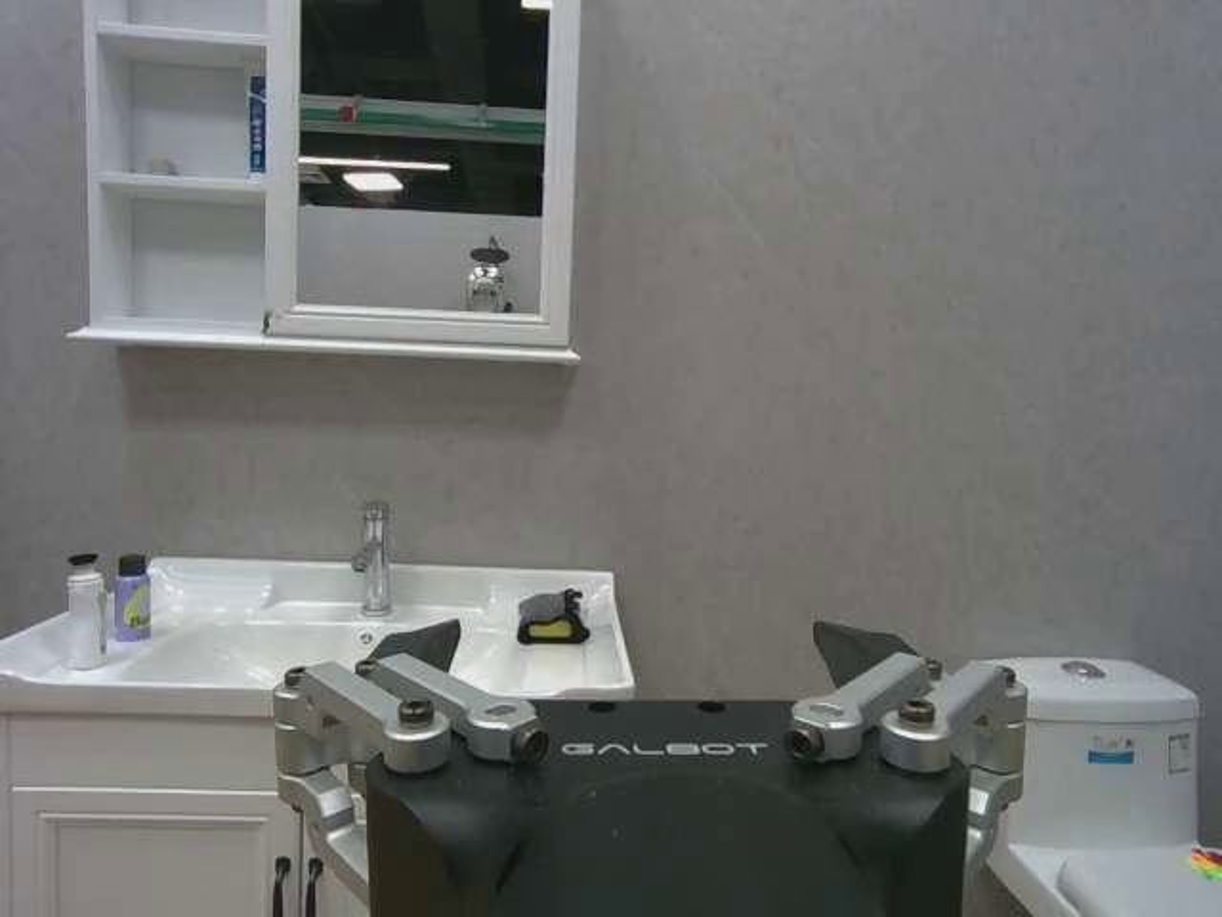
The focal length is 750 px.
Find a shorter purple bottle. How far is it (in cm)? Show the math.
Position in the image: (128, 600)
Edges: (131, 554), (131, 640)
Size in pixels = 640 − 554 = 86 px
Real size ≈ 12.6 cm
Depth = focal length × real size / size in pixels = 750 × 12.6 / 86 = 109.9 cm
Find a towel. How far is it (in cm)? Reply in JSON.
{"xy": [552, 619], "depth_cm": 113.7}
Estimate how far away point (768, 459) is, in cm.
133.8
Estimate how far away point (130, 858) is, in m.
0.88
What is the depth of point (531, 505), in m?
1.32
